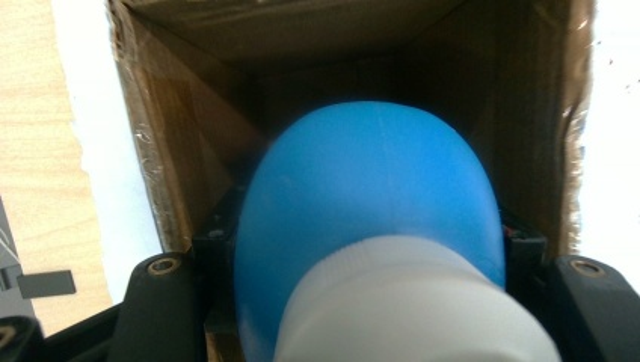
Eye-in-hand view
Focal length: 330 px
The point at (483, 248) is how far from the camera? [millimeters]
Looks like 72 millimeters.
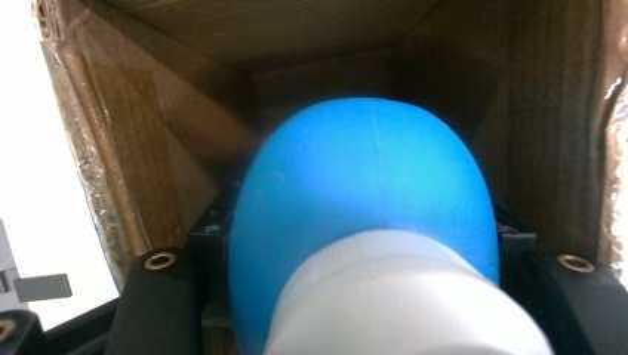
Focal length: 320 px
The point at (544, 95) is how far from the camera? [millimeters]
Looks like 74 millimeters.
